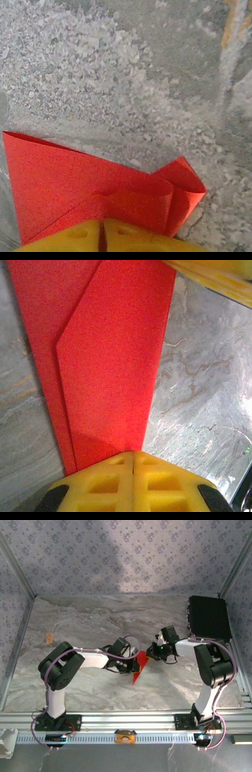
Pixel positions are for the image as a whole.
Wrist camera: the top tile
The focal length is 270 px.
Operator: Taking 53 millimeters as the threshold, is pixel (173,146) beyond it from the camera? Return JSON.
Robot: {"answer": true}
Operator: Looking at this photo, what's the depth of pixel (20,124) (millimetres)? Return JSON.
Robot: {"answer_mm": 109}
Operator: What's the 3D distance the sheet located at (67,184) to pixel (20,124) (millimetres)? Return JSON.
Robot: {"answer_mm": 33}
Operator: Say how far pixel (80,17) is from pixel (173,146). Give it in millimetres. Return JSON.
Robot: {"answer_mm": 45}
